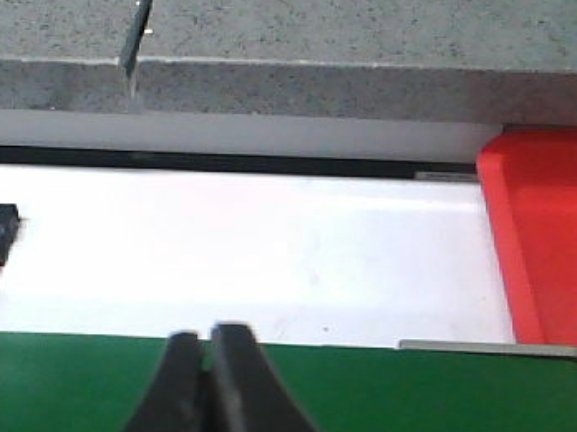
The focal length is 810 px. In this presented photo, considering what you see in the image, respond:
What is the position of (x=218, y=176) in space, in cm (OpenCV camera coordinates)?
(-4.6, -2.6, 53.1)

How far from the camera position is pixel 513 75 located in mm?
459

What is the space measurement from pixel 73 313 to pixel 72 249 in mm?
48

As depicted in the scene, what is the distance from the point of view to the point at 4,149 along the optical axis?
540mm

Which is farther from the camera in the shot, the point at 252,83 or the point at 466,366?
the point at 252,83

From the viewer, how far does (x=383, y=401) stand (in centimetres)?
34.3

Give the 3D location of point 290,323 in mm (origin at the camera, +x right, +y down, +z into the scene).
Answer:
(1, 59, 453)

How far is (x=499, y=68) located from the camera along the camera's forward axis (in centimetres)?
45.8

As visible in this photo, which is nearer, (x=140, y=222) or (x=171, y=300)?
(x=171, y=300)

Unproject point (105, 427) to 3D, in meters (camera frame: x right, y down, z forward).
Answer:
(-0.074, 0.085, 0.329)

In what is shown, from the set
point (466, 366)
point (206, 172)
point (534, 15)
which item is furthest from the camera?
point (206, 172)

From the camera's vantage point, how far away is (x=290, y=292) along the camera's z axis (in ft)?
1.54

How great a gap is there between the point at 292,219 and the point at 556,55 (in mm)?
175

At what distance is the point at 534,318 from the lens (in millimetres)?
419

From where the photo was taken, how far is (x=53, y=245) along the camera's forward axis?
48.6 centimetres

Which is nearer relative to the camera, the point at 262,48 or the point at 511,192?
the point at 262,48

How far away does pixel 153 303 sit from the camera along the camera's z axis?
460mm

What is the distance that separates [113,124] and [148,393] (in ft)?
1.43

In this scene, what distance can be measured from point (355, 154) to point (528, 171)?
103 mm

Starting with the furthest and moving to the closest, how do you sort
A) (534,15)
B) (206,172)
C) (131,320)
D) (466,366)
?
(206,172) → (534,15) → (131,320) → (466,366)

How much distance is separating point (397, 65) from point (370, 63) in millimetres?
14

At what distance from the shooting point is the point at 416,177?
0.53m

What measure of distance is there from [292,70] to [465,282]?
0.15m
